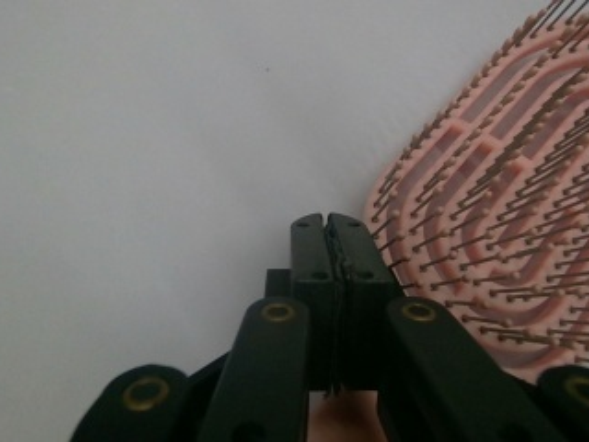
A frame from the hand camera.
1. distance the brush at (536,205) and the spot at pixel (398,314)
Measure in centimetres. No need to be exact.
9 centimetres
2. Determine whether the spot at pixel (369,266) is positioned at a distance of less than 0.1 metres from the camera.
yes
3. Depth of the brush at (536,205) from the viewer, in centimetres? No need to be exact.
13 centimetres
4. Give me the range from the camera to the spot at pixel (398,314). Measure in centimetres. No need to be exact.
7 centimetres
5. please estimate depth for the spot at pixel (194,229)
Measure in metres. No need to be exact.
0.12 metres
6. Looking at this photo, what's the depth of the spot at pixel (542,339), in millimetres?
108 millimetres
